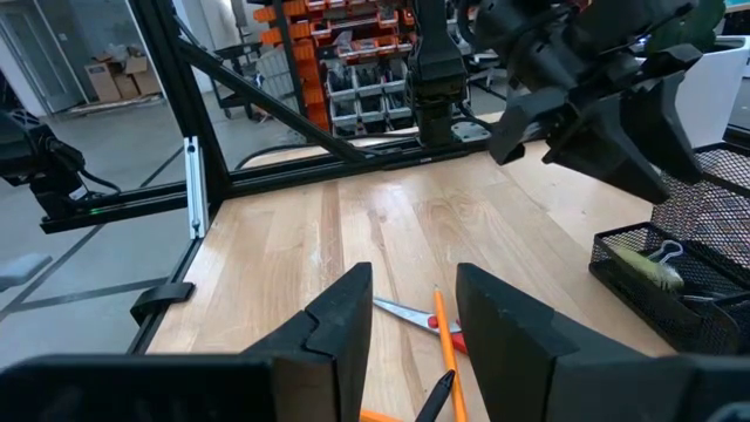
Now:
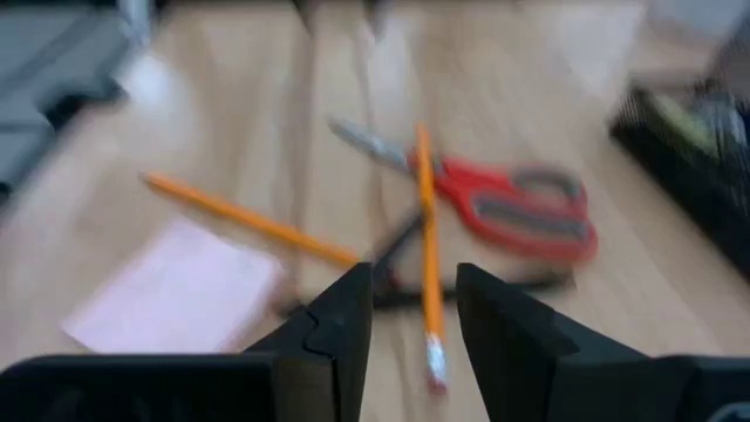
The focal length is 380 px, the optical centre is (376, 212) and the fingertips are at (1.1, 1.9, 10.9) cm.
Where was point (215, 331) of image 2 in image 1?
out of view
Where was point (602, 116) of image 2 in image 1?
[584, 262]
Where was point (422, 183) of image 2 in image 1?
[444, 345]
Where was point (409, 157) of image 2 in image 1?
[430, 320]
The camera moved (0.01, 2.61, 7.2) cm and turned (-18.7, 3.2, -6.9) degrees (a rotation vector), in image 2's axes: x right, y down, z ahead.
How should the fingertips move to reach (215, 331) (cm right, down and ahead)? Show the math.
Same point in image 1: out of view, so can't triangulate
Depth by eye ≈ 17.3 cm
Right of the camera = (x - centre x) * depth / focal length = (215 - 376) * 17.3 / 380 = -7.3 cm
Down from the camera = (y - centre y) * depth / focal length = (331 - 212) * 17.3 / 380 = 5.4 cm
Offset = (right, down, depth) - fingertips = (-7.3, 5.4, 17.3) - (1.1, 1.9, 10.9) = (-8.4, 3.5, 6.4) cm
If I closed now, would that point be between the fingertips? no
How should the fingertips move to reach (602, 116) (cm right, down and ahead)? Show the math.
Same point in image 1: (584, 262)
Lens distortion: small
Corrected for the turn = (584, 262) rotated by (18.7, -3.2, 6.9) degrees = (557, 160)
Disparity in x = 557 - 602 = -45 px
Pixels from centre = 557 - 376 = 181 px
Depth = (focal length * move right - pixels from centre * move ahead) / disparity = (380 * 0.01 - 181 * 7.2) / (-45) = (3.8 - 1303.2) / (-45) = -1299.4 / (-45) = 28.9 cm
Right of the camera ≈ 17.4 cm
Down from the camera ≈ -7.4 cm
Offset = (right, down, depth) - fingertips = (17.4, -7.4, 28.9) - (1.1, 1.9, 10.9) = (16.3, -9.3, 18.0) cm
If I closed now, would that point be between the fingertips? no
